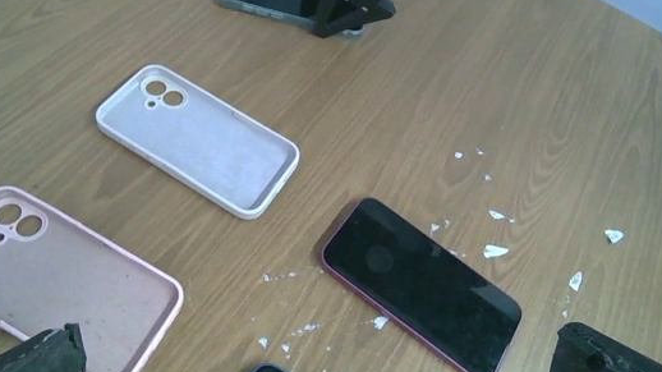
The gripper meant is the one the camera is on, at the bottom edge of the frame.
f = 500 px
To reach the white case at pixel x=168, y=120, the hand has to go left.
Measured along the approach axis, the fingertips are short of the white case at pixel x=168, y=120 by 30.9 cm.
